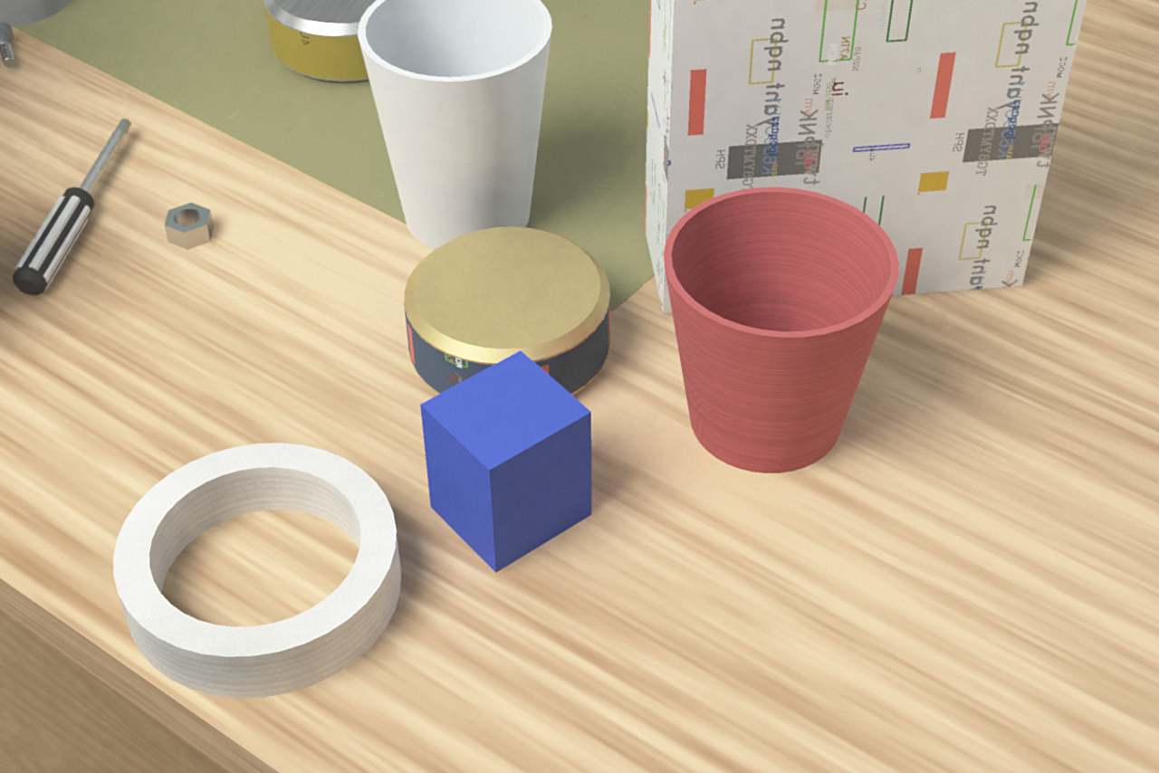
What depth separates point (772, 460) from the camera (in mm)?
667

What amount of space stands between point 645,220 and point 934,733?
0.289 metres

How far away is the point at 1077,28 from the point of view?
2.171ft

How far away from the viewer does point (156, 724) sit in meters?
1.589

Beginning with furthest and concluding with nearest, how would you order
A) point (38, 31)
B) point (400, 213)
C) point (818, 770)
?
point (38, 31)
point (400, 213)
point (818, 770)

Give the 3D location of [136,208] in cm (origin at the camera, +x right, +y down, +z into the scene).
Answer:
(-20.7, -8.3, 79.9)

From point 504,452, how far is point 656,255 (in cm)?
17.5

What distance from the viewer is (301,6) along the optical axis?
0.858 meters

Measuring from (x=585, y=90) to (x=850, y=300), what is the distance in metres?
0.248

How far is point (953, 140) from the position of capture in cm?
69.3

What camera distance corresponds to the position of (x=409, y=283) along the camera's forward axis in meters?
0.707

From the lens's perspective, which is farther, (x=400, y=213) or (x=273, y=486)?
(x=400, y=213)

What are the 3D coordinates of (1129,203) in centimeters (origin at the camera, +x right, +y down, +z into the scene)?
(25.6, -8.5, 79.6)

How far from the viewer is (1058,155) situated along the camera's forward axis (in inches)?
32.42

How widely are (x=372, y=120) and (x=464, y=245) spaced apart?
15.5 centimetres

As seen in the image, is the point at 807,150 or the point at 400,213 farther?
the point at 400,213

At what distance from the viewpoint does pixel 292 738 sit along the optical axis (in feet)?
1.925

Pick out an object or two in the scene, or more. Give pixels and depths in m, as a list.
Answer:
- cup (775, 287): 0.691 m
